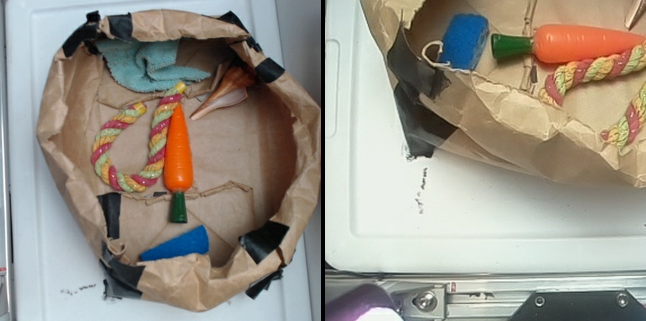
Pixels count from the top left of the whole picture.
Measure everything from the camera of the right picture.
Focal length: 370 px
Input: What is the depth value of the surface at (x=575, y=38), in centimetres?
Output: approx. 27.8 cm
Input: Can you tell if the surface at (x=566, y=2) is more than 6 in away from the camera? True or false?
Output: true
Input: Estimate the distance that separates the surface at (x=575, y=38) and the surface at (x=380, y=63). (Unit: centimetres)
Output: approx. 15.8 cm
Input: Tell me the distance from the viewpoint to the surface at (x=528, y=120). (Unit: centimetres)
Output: approx. 17.7 cm
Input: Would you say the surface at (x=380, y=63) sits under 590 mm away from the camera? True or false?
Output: true
